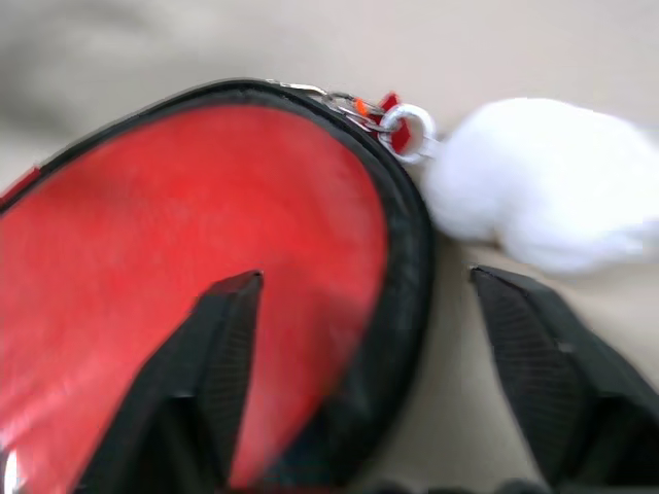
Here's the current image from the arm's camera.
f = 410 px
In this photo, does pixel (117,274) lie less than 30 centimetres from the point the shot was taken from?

yes

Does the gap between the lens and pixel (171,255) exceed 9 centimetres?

yes

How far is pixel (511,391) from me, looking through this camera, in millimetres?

From the lens, pixel (511,391) is about 81 millimetres away.

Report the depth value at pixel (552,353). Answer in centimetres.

Measured from the camera, pixel (552,353) is 6.8 centimetres away.

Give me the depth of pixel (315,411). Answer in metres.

Pixel (315,411) is at a depth of 0.103 metres.

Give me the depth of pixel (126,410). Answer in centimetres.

Along the camera's viewing axis, pixel (126,410) is 5.9 centimetres out.

